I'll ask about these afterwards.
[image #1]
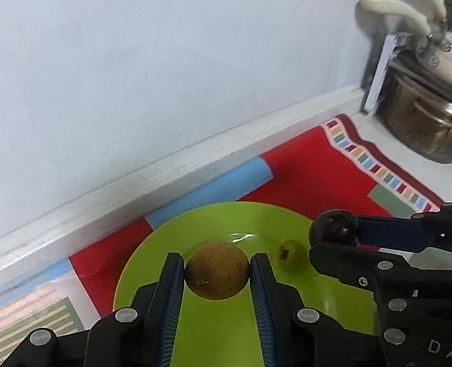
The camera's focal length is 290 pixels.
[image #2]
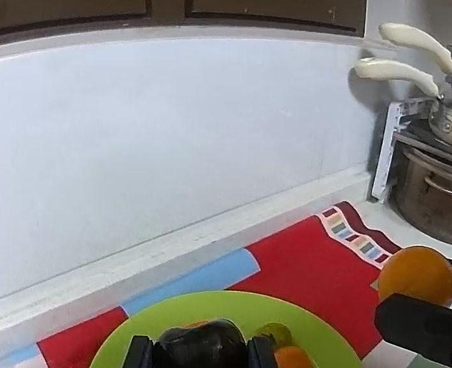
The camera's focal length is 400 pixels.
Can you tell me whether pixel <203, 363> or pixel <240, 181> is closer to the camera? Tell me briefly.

Pixel <203, 363>.

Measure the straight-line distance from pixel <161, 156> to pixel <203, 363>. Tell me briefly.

About 25.7cm, straight-line.

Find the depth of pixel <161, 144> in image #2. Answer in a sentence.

That's 33.8cm.

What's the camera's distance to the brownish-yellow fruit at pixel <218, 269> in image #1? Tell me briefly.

Approximately 10.9cm.

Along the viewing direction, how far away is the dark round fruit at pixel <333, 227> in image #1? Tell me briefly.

Roughly 14.6cm from the viewpoint.

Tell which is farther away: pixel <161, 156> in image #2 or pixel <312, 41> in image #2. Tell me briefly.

Pixel <312, 41> in image #2.

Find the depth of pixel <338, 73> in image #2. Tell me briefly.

Somewhere near 47.6cm.

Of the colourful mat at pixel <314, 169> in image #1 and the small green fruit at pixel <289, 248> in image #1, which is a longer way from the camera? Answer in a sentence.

The colourful mat, it's more distant.

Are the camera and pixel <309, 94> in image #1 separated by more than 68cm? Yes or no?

No

